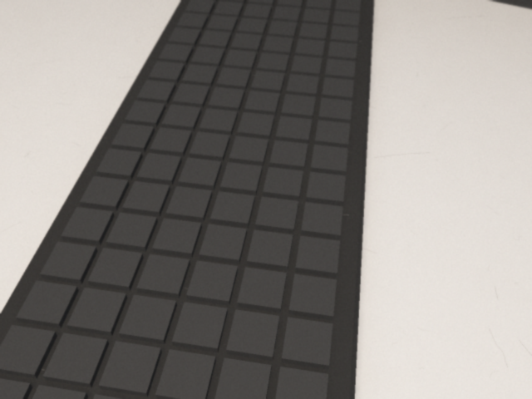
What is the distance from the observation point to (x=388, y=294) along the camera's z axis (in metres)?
0.219

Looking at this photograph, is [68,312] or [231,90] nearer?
[68,312]

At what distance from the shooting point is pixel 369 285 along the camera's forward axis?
8.73 inches

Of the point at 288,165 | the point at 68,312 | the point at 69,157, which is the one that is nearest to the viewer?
the point at 68,312

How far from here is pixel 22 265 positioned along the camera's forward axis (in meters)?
0.227

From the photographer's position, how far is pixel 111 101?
12.07 inches

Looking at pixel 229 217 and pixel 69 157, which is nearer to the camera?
pixel 229 217

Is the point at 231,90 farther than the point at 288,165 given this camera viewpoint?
Yes

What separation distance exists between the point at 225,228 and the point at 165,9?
8.83 inches

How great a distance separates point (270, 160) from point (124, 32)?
0.571 feet

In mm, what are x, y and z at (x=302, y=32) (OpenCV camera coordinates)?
(22, -101, 328)

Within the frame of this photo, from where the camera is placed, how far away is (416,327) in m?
0.208

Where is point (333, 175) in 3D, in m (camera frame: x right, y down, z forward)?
(0.030, -0.011, 0.242)

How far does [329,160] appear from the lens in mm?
249

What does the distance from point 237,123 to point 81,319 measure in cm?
12.5

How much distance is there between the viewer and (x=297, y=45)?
1.043ft

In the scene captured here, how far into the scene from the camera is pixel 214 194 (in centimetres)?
23.7

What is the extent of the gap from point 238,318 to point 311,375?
0.032m

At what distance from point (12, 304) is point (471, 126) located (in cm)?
23.9

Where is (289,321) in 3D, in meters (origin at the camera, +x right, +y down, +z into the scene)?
(0.008, 0.043, 0.191)

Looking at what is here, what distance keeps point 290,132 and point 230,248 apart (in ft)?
0.251

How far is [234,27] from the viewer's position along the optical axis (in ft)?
1.102

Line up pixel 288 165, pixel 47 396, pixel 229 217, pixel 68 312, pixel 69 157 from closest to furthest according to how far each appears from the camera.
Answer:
pixel 47 396 → pixel 68 312 → pixel 229 217 → pixel 288 165 → pixel 69 157
